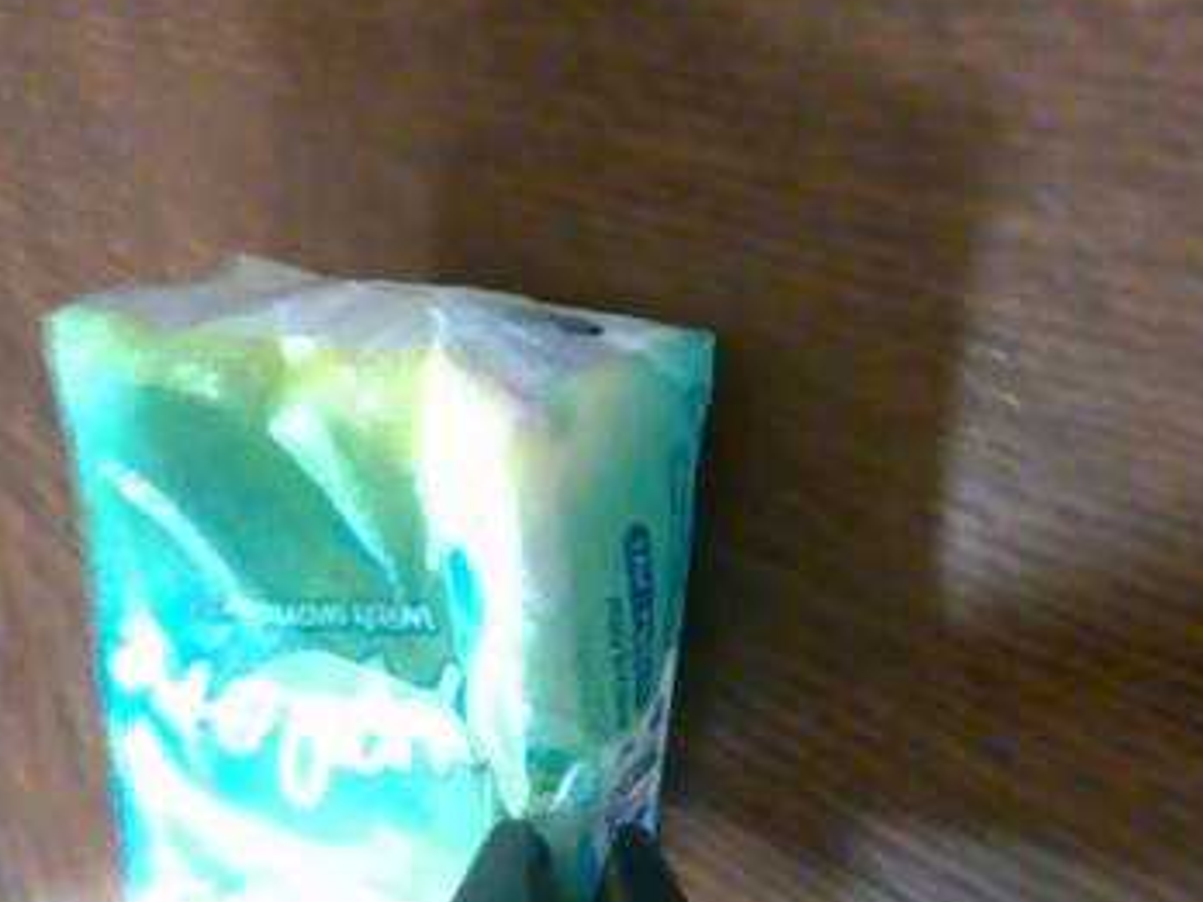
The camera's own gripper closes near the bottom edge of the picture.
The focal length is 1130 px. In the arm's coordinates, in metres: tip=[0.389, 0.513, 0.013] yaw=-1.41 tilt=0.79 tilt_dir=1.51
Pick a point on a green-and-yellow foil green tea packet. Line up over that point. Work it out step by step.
Green-and-yellow foil green tea packet: pixel (388, 457)
Where the gripper would land: (695, 800)
Error right in the picture: about -0.006 m
Error up in the picture: about 0.037 m
Picture right, in the arm's axes = (cos(yaw), sin(yaw)) = (cos(-1.41), sin(-1.41)) = (0.160, -0.987)
Picture up, in the arm's axes = (-sin(yaw), cos(yaw)) = (0.987, 0.160)
Move = error right * picture right + error up * picture up = -0.006 * (0.160, -0.987) + 0.037 * (0.987, 0.160) = (0.036, 0.012) m
New position = tip + move = (0.389, 0.513) + (0.036, 0.012) = (0.425, 0.525) m
Distance to move = sqrt(0.036^2 + 0.012^2) = 0.038 m
Lined up before the move (within 0.02 m)? 0.038 >= 0.02, so no
